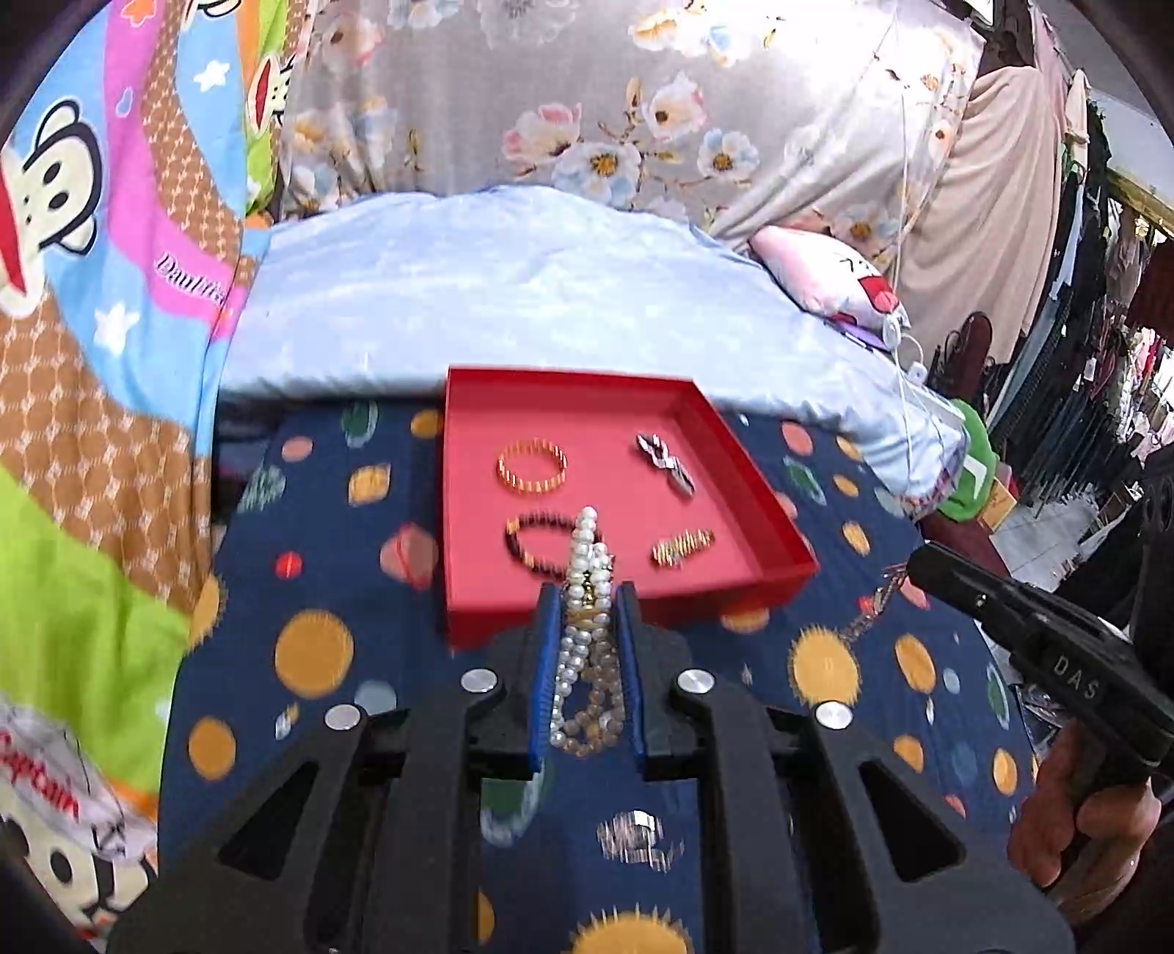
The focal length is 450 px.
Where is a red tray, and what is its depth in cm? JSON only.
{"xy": [760, 561], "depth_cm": 34.0}
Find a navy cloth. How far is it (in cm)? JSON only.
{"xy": [315, 541], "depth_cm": 27.4}
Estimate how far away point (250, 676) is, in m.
0.190
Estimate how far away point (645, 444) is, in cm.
40.8
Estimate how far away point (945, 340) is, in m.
1.023
